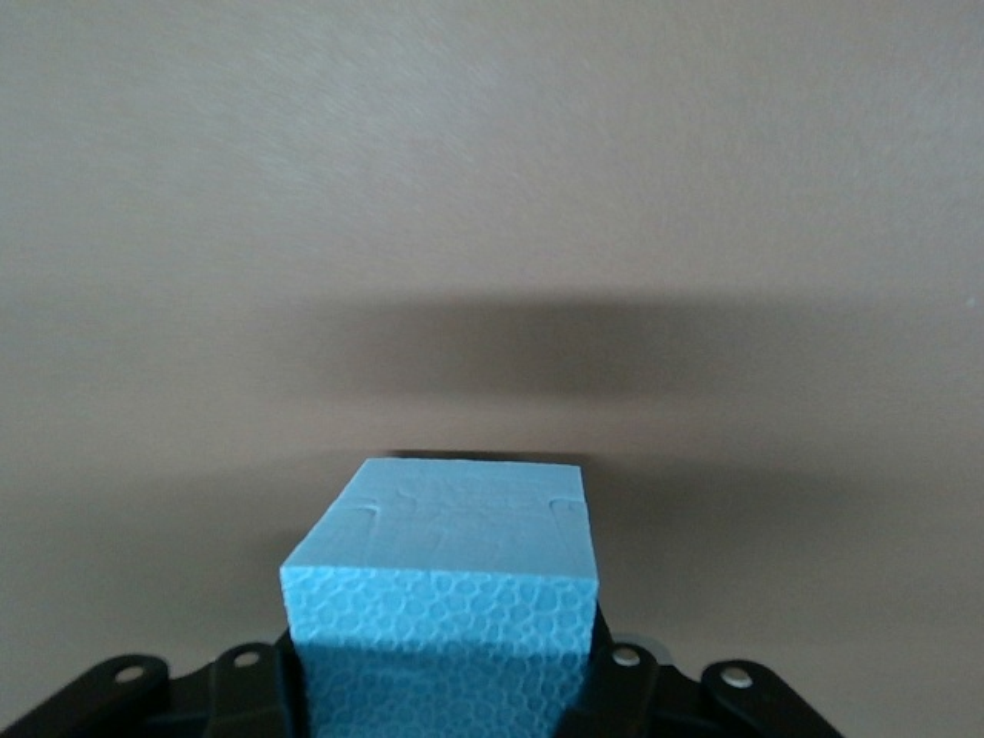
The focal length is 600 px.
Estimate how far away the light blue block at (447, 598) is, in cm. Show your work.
Actual size: about 5.8 cm
Opposite edges: (285, 598), (595, 598)
Size in the image = 595 - 285 = 310 px
Depth = focal length * actual size / size in the image = 600 * 5.8 / 310 = 11.2 cm
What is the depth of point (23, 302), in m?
0.168
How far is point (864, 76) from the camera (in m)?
0.157
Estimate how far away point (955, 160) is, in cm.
16.3
